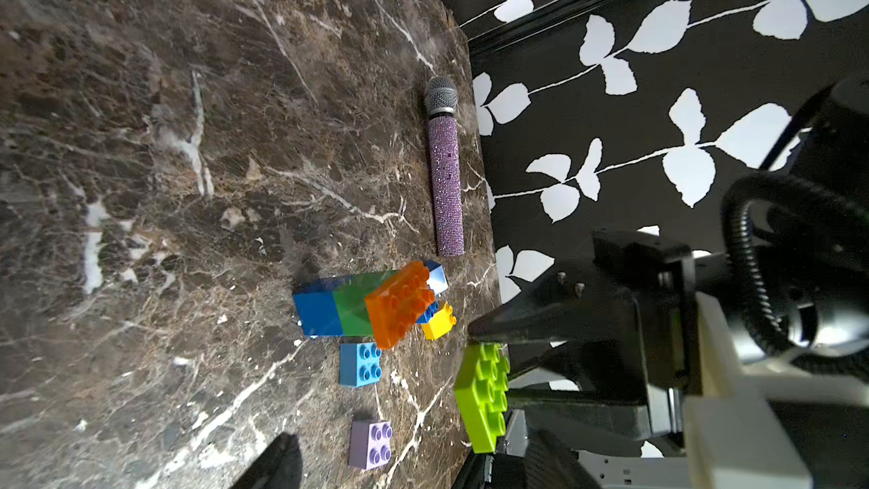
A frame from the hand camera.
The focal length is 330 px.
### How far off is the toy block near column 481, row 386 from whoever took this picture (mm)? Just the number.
153

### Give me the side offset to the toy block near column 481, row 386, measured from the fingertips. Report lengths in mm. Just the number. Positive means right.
+34

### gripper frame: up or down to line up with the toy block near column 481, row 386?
down

